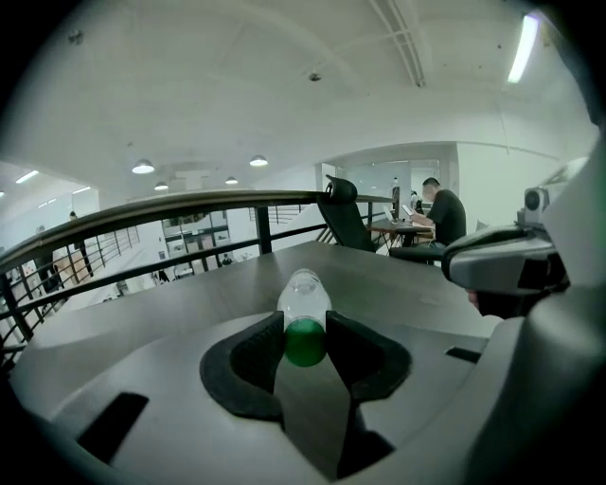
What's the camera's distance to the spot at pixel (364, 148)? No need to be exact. ~301 cm
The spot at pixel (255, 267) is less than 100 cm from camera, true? Yes
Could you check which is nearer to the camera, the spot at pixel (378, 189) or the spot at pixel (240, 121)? The spot at pixel (240, 121)
